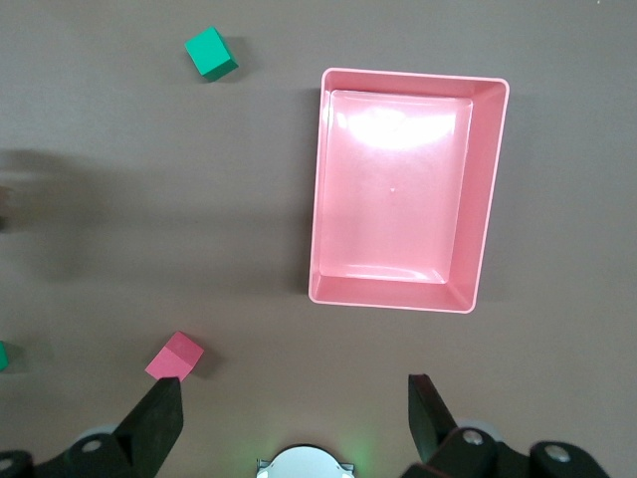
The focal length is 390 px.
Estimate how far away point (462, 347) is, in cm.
67.6
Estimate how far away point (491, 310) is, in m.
0.659
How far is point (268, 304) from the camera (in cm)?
67.3
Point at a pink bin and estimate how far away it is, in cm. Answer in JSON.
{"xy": [410, 139], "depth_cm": 60.1}
